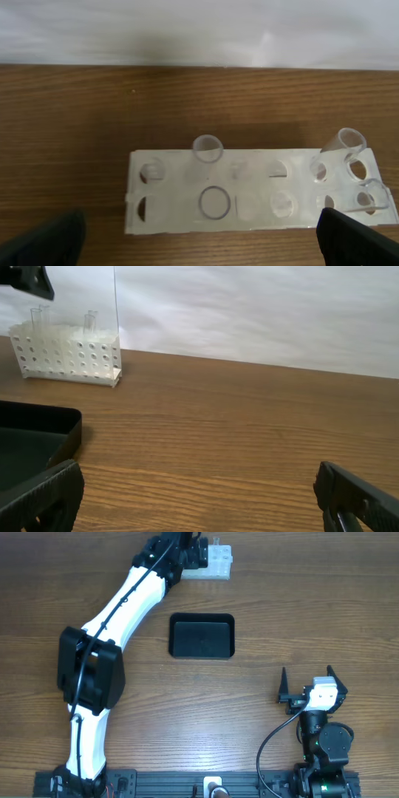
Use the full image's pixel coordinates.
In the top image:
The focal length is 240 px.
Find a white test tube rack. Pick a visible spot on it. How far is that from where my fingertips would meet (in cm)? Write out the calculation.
Where the fingertips would meet: at (200, 222), depth: about 9.6 cm
White test tube rack: at (256, 211), depth: about 15.7 cm
Forward = object depth - fingertip depth = 15.7 - 9.6 = 6.1 cm
Right of the fingertips: about 3.7 cm
Down from the fingertips: about 1.5 cm
Distance = sqrt(forward^2 + right^2 + down^2) = sqrt(6.1^2 + 3.7^2 + 1.5^2) = 7.3 cm
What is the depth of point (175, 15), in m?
0.237
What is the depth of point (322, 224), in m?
0.090
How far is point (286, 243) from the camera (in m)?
0.237
